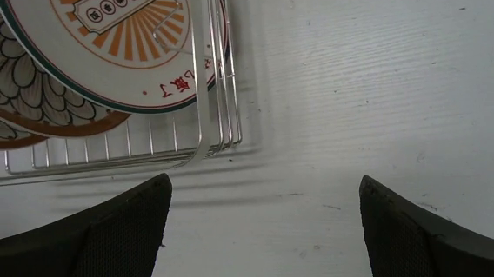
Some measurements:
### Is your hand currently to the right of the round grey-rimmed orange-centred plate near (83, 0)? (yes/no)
yes

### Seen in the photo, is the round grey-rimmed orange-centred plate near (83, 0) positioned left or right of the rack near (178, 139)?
left

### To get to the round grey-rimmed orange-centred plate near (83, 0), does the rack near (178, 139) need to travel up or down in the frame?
up

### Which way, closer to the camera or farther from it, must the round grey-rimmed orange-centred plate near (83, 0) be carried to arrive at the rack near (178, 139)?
farther

